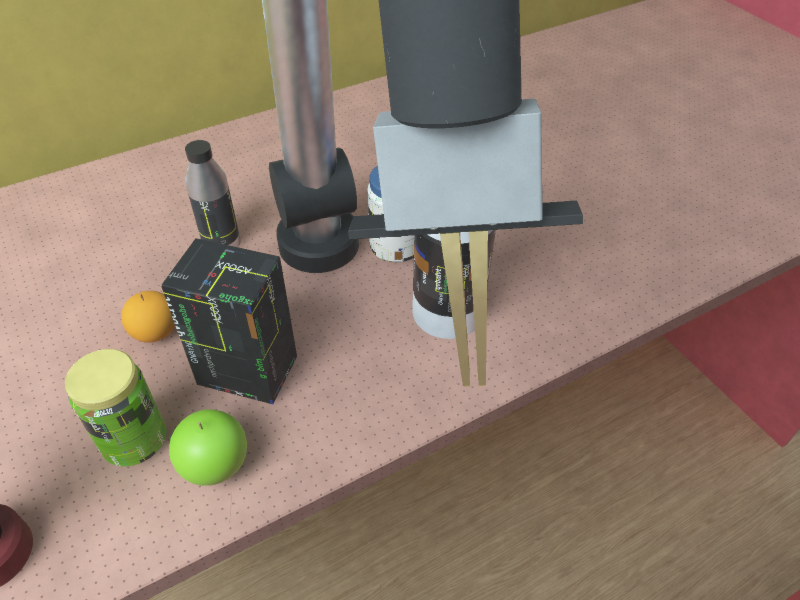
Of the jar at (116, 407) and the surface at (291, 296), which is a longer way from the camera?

The surface at (291, 296).

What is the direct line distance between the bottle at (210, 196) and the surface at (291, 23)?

Around 10.5 in.

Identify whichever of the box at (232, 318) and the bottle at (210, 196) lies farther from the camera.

The bottle.

